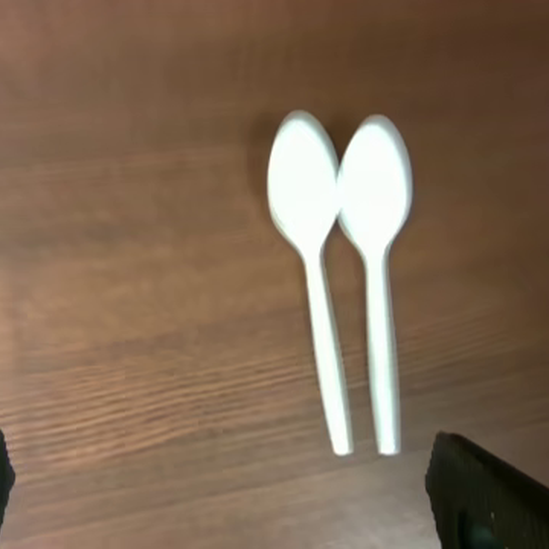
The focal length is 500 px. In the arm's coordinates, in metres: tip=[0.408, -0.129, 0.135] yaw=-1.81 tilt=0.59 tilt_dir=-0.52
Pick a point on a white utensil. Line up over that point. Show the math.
White utensil: at (302, 173)
Where the gripper would land: (163, 384)
Gap right in the image: about 0.065 m
Gap up in the image: about 0.103 m
Image right, in the arm's axes = (cos(yaw), sin(yaw)) = (cos(-1.81), sin(-1.81)) = (-0.237, -0.972)
Image up, in the arm's axes = (-sin(yaw), cos(yaw)) = (0.972, -0.237)
Move = gap right * image right + gap up * image up = 0.065 * (-0.237, -0.972) + 0.103 * (0.972, -0.237) = (0.085, -0.088) m
New position = tip + move = (0.408, -0.129) + (0.085, -0.088) = (0.493, -0.217) m
Distance to move = sqrt(0.085^2 + (-0.088)^2) = 0.122 m
Lined up before the move (within 0.02 m)? 0.122 >= 0.02, so no
